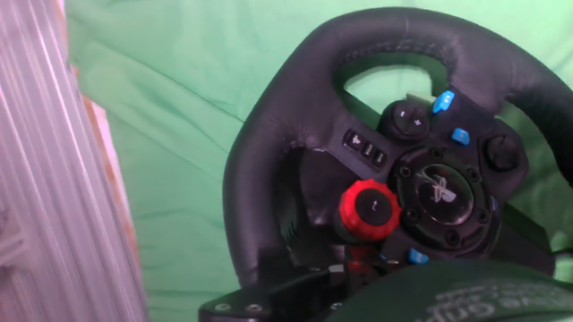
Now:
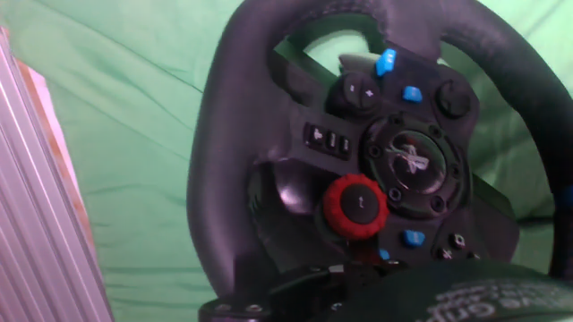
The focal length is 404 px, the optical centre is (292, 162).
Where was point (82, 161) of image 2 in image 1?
[134, 187]
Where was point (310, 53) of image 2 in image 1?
[346, 86]
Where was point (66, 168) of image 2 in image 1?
[119, 193]
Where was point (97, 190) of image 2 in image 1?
[146, 213]
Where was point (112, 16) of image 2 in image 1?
[167, 56]
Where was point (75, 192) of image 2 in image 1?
[126, 216]
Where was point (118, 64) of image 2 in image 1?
[171, 99]
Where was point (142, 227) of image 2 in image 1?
[185, 251]
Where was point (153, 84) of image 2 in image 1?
[201, 116]
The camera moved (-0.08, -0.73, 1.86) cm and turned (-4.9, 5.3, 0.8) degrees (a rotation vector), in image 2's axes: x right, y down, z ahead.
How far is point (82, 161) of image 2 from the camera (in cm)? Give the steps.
In image 1: (134, 187)
Lens distortion: small
With the camera's turn undone = (134, 187) rotated by (4.9, -5.3, -0.8) degrees = (90, 155)
Parallax in x = 90 - 82 = 8 px, too small to triangulate
Depth ≈ 47.0 cm
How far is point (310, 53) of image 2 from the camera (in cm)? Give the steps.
In image 1: (346, 86)
Lens distortion: small
With the camera's turn undone = (346, 86) rotated by (4.9, -5.3, -0.8) degrees = (308, 50)
Parallax in y = 50 - 53 = -3 px, too small to triangulate
Depth ≈ 38.9 cm
